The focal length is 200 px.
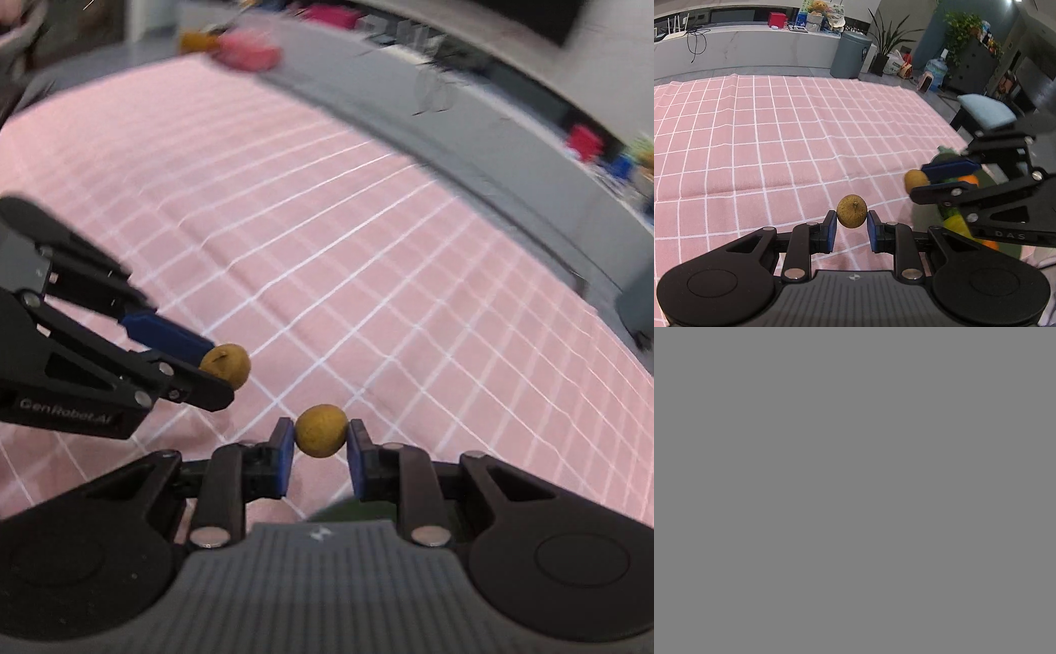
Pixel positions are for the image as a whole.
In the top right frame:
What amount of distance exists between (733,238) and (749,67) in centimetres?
154.0

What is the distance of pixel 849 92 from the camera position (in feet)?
1.610

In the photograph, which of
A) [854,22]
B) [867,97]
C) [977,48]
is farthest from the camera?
[977,48]

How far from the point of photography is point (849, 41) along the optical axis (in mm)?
1319

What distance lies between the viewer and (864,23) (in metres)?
1.644

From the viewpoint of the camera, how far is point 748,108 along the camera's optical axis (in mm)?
325

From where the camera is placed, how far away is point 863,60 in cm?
147.2

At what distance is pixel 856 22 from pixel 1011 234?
2083mm

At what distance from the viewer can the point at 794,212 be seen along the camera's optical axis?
0.225m

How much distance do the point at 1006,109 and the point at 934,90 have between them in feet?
5.417

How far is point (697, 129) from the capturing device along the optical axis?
25.1cm

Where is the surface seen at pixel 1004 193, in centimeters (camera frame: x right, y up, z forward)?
(10.1, -2.0, 10.7)

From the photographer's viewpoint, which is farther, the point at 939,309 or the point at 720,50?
the point at 720,50

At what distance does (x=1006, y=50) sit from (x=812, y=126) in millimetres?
4105

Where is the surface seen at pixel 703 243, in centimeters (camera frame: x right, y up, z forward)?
(-16.3, -8.4, 15.5)

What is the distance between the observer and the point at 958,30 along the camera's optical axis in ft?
6.066

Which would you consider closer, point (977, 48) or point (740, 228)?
point (740, 228)
